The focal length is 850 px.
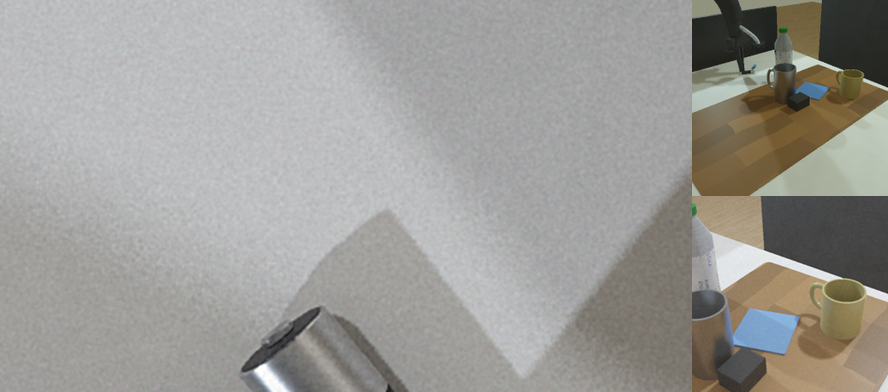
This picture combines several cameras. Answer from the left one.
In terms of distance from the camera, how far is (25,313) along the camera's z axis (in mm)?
127

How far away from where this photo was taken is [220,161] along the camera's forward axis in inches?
4.65

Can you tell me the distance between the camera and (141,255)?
12.2 centimetres

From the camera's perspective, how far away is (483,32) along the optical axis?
109 millimetres

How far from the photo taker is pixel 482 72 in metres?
0.110

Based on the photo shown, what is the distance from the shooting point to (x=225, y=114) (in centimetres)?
11.7

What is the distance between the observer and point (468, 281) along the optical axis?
116 millimetres

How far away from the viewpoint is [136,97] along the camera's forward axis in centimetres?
11.8

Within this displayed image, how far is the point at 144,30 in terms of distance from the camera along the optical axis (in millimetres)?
116
